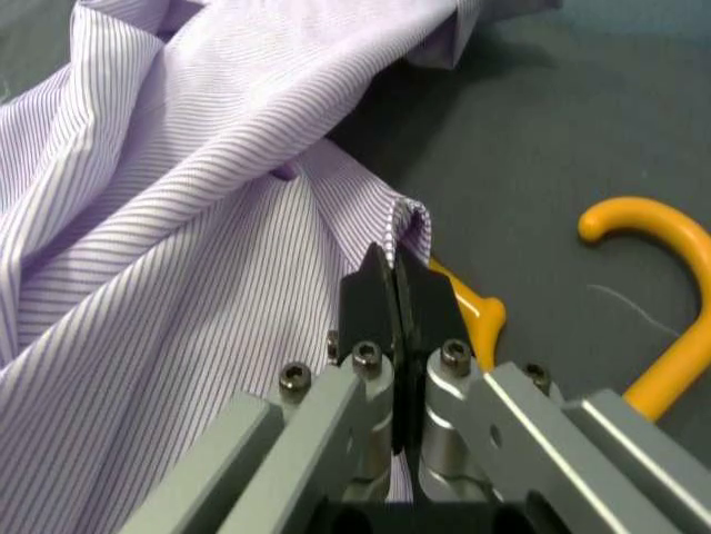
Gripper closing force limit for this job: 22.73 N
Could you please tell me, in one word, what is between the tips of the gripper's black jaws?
Fabric

Next, the distance between the lilac pinstriped cotton shirt near (189, 211) and the point at (281, 465). Give it in millimeters.
94 mm

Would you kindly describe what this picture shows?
A robotic gripper with black jaws pinches the edge of a purple and white striped cloth above a dark grey surface, with curved yellow-orange pieces to the right.

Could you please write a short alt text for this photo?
A gripper holding the edge of a striped garment near a yellow-orange hook.

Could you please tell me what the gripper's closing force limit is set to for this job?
22.73 N

